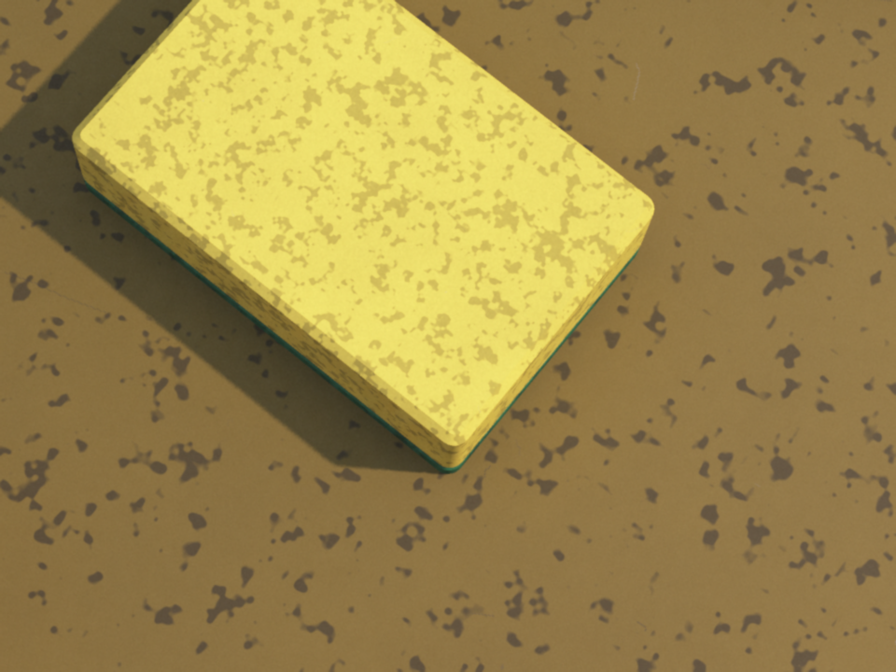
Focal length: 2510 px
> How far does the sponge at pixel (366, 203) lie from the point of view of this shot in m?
The sponge at pixel (366, 203) lies at roughly 0.553 m from the camera.
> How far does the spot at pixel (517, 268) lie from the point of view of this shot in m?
The spot at pixel (517, 268) lies at roughly 0.551 m from the camera.
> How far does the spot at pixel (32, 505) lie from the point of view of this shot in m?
The spot at pixel (32, 505) lies at roughly 0.566 m from the camera.
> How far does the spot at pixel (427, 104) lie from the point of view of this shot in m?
The spot at pixel (427, 104) lies at roughly 0.560 m from the camera.
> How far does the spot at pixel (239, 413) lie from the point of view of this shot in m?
The spot at pixel (239, 413) lies at roughly 0.574 m from the camera.
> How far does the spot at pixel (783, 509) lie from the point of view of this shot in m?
The spot at pixel (783, 509) lies at roughly 0.574 m from the camera.
